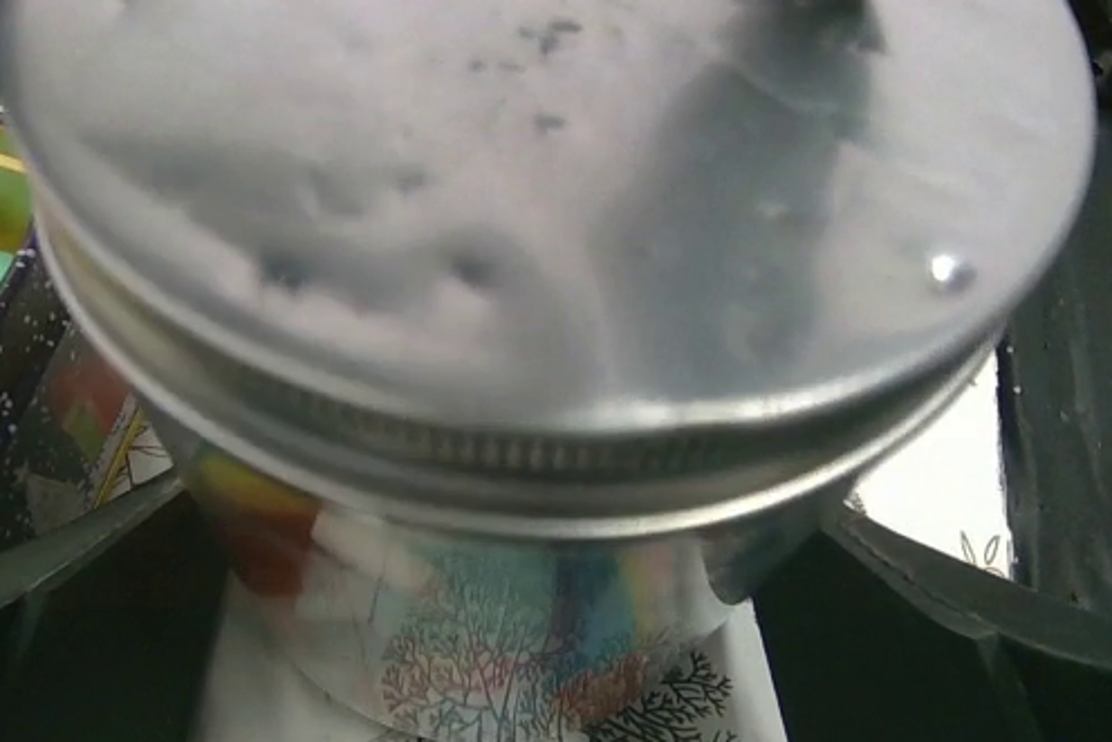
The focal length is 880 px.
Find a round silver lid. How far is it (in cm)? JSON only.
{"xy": [494, 128], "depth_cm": 6.2}
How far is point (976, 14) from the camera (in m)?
0.069
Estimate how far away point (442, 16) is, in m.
0.067
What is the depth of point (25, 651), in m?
0.082
